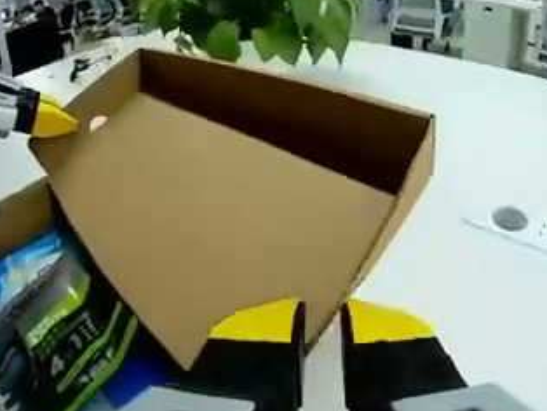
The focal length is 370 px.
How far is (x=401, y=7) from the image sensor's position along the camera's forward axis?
8.955 feet

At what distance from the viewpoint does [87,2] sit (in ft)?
16.56

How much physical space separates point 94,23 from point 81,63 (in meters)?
5.20

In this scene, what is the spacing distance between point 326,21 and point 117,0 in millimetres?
6370

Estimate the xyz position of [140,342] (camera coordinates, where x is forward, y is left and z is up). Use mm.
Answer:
(207, 83, -87)

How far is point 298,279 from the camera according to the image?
6.99 inches

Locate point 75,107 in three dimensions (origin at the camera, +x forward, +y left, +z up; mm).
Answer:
(306, 192, 85)

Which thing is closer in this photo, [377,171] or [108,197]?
[377,171]

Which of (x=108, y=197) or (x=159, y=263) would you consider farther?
(x=108, y=197)

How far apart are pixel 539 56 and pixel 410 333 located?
294.0 centimetres

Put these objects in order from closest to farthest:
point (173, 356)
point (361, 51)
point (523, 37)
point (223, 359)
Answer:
point (223, 359) → point (173, 356) → point (361, 51) → point (523, 37)

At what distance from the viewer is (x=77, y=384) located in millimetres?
169

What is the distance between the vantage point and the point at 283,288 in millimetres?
177

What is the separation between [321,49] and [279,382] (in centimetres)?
57.8

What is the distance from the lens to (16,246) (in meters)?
0.30

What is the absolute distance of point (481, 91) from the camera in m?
0.61

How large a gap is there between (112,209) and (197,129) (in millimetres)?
90

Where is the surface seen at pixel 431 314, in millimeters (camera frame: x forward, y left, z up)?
(260, -119, -89)

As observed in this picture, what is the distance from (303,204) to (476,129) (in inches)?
16.44

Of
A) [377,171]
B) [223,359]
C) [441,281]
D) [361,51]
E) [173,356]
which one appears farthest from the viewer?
[361,51]

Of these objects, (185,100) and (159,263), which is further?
(185,100)

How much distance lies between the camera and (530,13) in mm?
2173

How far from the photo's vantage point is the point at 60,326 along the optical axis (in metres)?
0.21
